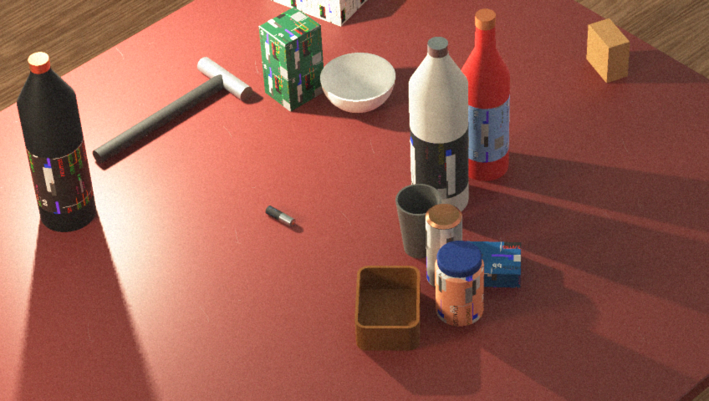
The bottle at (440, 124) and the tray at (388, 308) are 0.9 feet apart.
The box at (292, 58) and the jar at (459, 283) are 1.8 feet apart.
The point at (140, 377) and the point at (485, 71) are 2.2 feet apart.
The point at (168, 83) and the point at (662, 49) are 5.3 feet apart.
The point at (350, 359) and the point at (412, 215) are 0.8 feet apart.
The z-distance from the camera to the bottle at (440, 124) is 9.6 feet.
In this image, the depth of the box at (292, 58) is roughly 10.4 feet.
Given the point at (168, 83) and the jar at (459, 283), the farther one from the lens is the point at (168, 83).
